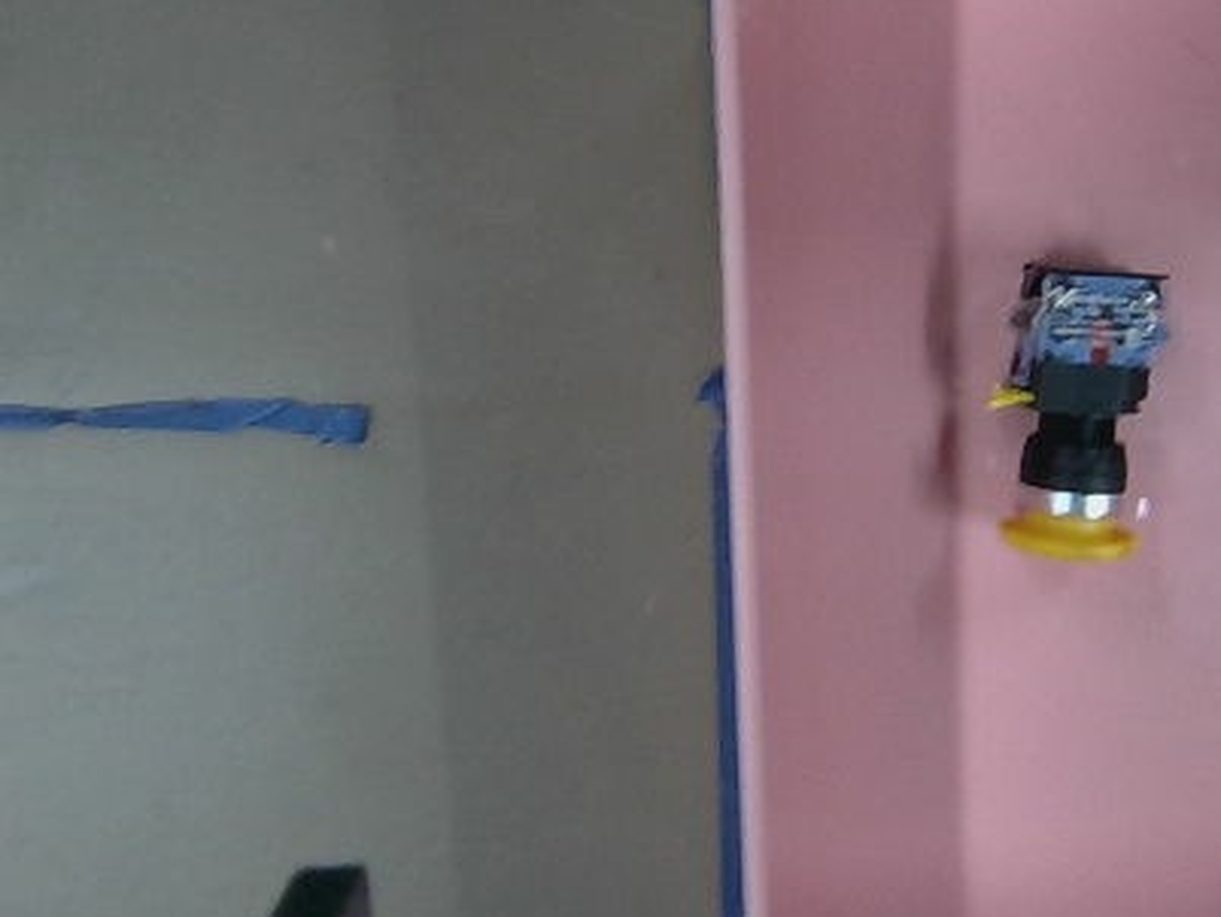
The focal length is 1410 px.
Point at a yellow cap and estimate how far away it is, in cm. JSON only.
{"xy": [1088, 542], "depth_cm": 37.2}
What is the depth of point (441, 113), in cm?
38.2
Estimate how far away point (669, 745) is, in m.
0.417
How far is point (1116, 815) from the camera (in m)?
0.425
